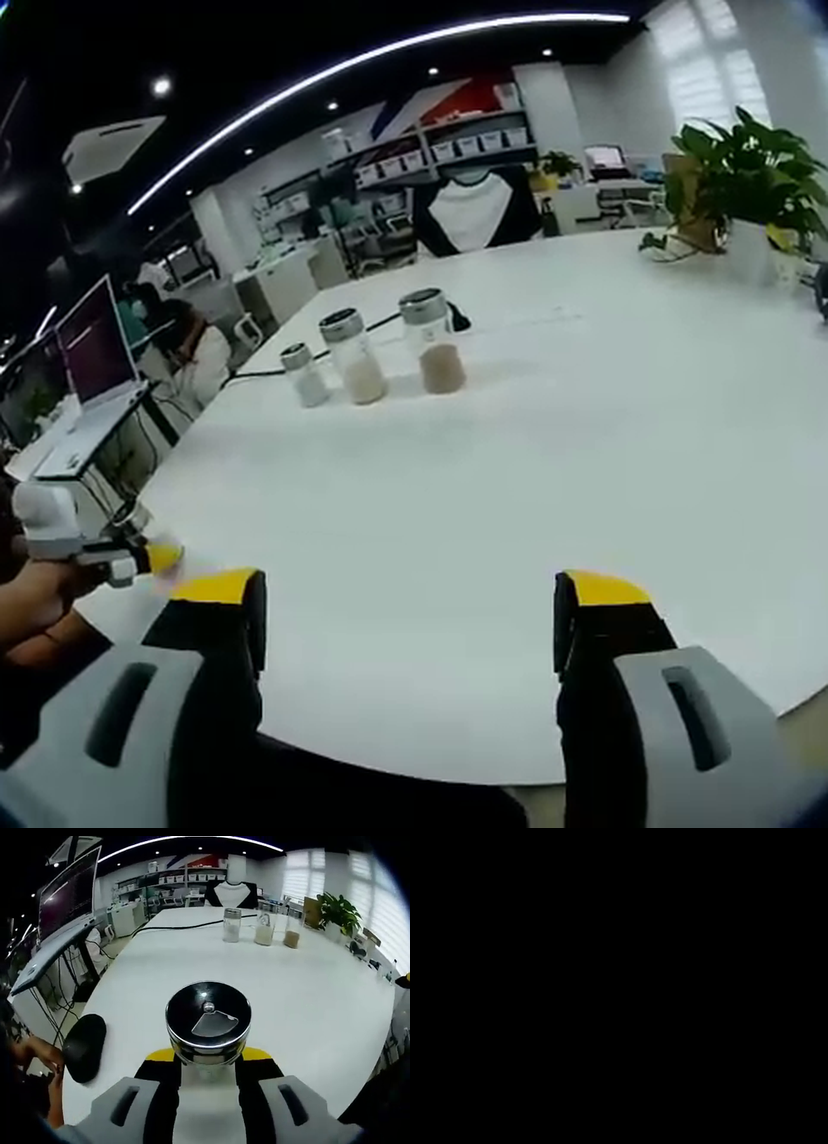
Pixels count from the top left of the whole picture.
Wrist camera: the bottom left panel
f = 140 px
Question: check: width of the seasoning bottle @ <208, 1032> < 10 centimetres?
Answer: Yes.

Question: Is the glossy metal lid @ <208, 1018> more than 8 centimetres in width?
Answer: No.

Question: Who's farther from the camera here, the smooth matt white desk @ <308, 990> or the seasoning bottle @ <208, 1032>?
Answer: The smooth matt white desk.

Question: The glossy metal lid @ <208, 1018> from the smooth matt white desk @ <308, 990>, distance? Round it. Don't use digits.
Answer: Twenty-three centimetres.

